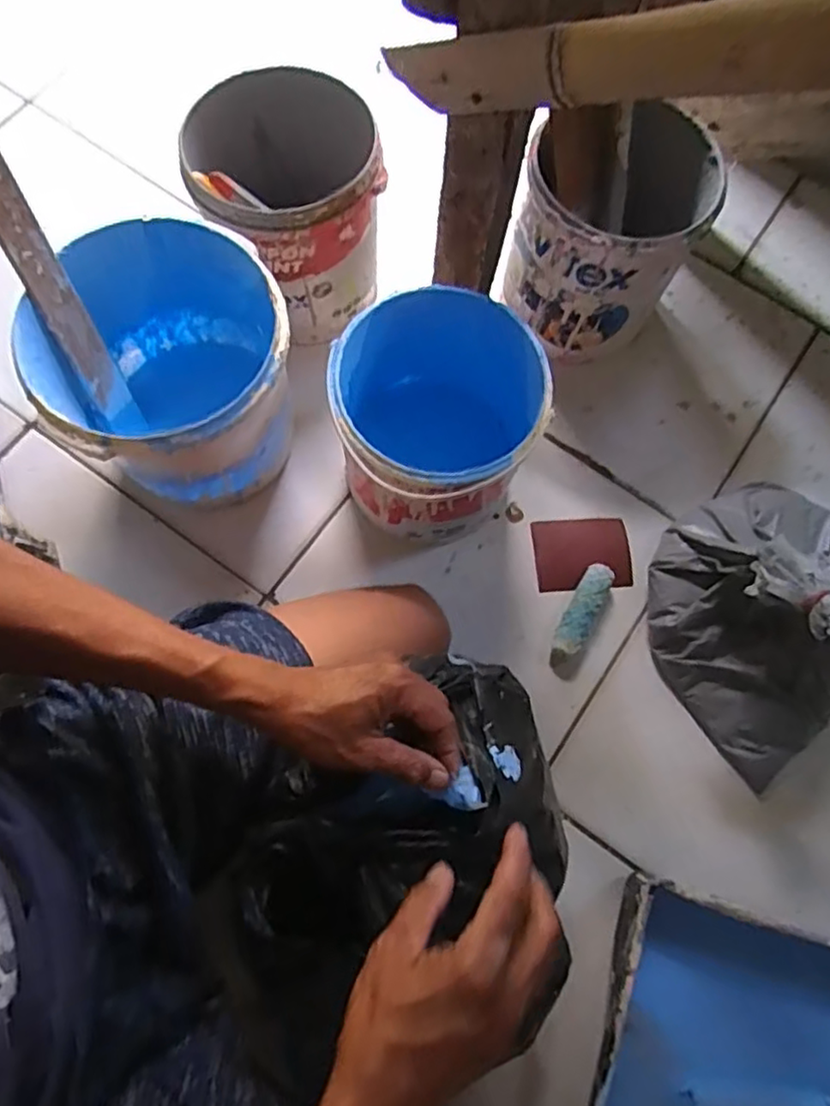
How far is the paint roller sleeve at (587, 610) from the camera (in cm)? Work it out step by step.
Opposite edges: (607, 566), (564, 655)
Physical span ~ 10.1 cm
Span in pixels = sqrt((607 - 564)**2 + (655 - 566)**2) = 99 px
Focal length ~ 650 px
Depth = focal length * physical span / span in pixels = 650 * 10.1 / 99 = 66.3 cm
